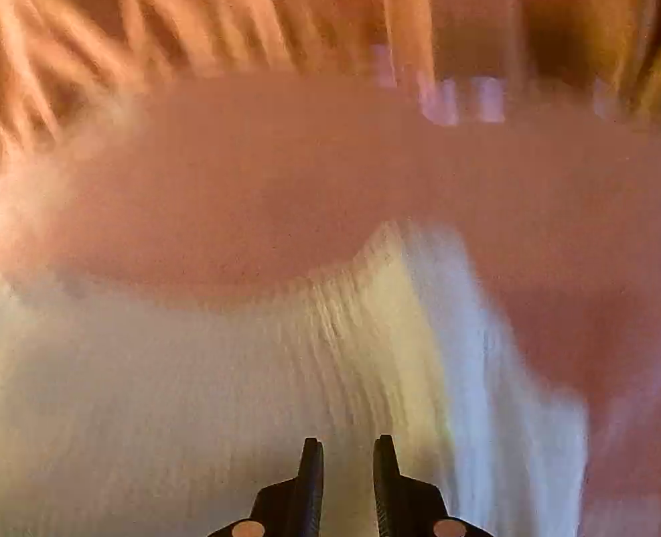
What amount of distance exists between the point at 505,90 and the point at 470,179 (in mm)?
93

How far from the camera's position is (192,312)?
23.3 cm

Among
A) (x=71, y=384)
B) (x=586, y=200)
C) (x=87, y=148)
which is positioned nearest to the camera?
(x=71, y=384)

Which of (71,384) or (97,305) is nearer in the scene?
(71,384)

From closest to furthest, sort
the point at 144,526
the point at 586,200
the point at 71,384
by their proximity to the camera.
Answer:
the point at 144,526, the point at 71,384, the point at 586,200

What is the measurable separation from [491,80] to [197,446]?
1.043 ft

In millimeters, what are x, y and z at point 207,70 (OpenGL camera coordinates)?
(-132, 223, -407)

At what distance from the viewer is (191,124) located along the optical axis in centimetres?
39.8

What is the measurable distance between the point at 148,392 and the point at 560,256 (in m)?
0.247

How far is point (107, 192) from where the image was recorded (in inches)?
14.04

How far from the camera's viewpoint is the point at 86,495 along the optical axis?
16.3cm

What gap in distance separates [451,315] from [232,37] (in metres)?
0.352

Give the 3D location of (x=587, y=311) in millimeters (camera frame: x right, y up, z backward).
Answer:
(139, -18, -195)

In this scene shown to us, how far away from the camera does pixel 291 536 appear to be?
7.0cm

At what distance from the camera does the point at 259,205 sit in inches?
11.49

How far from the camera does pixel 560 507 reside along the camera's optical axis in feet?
0.416

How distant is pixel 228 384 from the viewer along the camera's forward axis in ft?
0.642

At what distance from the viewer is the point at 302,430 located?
17.0cm

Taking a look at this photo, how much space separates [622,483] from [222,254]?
260 millimetres

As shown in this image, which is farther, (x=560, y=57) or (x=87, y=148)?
(x=87, y=148)

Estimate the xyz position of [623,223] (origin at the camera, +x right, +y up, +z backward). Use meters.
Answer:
(0.197, 0.040, -0.232)

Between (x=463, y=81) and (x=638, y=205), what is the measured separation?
160 millimetres

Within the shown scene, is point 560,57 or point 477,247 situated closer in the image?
point 477,247
